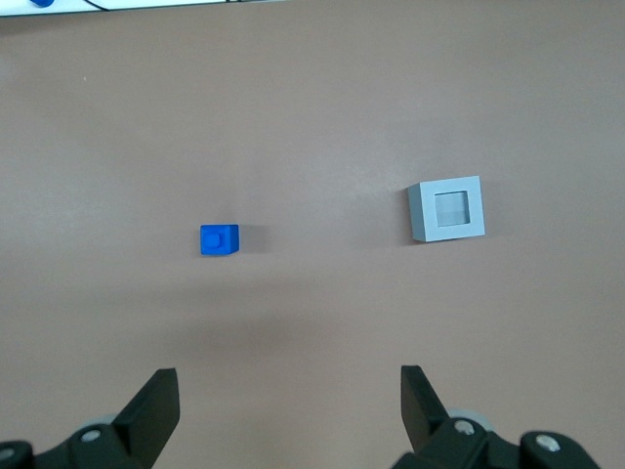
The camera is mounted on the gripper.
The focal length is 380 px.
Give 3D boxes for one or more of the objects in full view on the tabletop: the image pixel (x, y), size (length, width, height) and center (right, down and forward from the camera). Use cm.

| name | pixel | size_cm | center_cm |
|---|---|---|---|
| blue block | [448, 208] | [10.2, 9.0, 8.2] | [20.7, -4.0, 60.4] |
| blue block | [215, 239] | [5.0, 4.6, 7.1] | [-14.7, 0.8, 61.7] |

